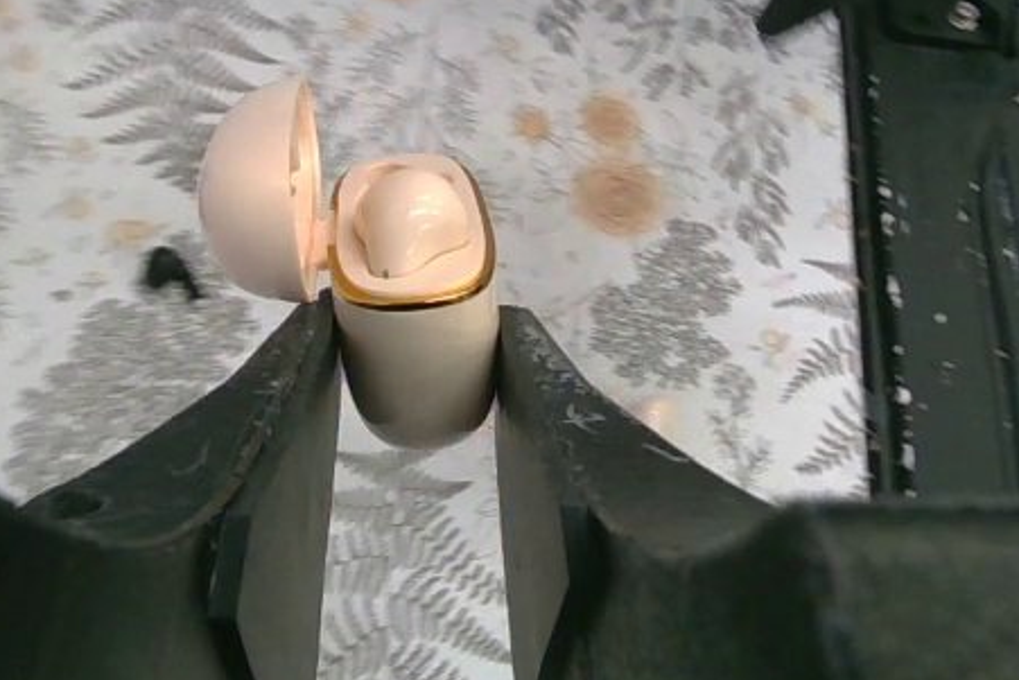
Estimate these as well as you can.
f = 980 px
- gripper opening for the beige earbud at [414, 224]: 15 mm
